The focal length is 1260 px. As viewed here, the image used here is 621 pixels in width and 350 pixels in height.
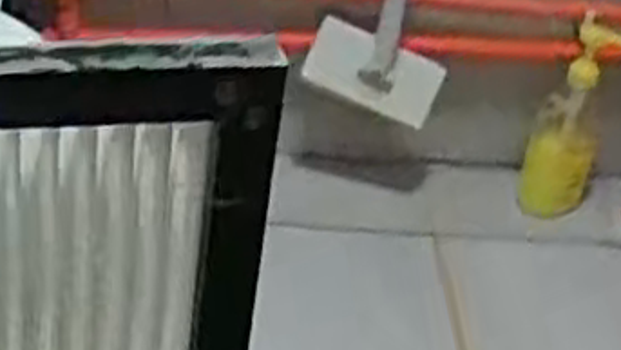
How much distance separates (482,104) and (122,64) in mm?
1304

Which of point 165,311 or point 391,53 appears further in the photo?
point 391,53

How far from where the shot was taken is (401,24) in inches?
61.09

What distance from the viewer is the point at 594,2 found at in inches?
62.14

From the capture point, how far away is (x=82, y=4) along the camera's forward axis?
1.504 meters

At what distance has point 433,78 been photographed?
160.9 centimetres

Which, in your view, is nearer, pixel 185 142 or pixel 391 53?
pixel 185 142

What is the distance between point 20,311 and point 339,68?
109.0 cm

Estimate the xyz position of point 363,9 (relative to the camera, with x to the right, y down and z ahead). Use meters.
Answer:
(0.063, -0.199, 1.532)

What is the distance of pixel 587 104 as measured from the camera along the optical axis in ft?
5.286

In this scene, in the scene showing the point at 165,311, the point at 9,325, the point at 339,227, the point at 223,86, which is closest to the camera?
the point at 223,86

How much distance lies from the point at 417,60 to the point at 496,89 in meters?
0.122

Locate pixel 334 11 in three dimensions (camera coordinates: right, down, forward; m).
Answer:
(0.028, -0.197, 1.533)

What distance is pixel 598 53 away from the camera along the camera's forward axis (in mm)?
1602

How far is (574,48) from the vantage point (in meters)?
1.637

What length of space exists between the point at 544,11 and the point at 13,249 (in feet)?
4.039

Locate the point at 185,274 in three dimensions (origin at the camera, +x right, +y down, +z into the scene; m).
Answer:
(-0.043, 0.034, 0.433)

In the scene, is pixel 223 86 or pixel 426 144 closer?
pixel 223 86

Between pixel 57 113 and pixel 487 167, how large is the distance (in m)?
1.322

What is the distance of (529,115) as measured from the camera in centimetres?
165.9

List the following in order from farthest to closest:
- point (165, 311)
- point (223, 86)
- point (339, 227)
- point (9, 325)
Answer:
point (339, 227)
point (9, 325)
point (165, 311)
point (223, 86)

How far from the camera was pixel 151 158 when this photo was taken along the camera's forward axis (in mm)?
394

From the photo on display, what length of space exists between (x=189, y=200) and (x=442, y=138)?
1.258 metres
